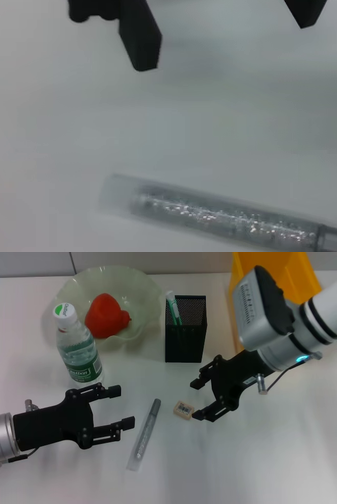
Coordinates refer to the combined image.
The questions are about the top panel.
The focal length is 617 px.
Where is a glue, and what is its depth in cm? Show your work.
Location: (253, 223)
Edge pixels: (246, 243), (255, 207)
Apparent size = sqrt((255 - 246)**2 + (243 - 207)**2) = 37 px
Physical size ~ 1.6 cm
Distance = focal length * physical size / apparent size = 617 * 1.6 / 37 = 26.7 cm
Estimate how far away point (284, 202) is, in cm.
27.7
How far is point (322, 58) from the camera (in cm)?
32.9
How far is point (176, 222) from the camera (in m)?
0.269
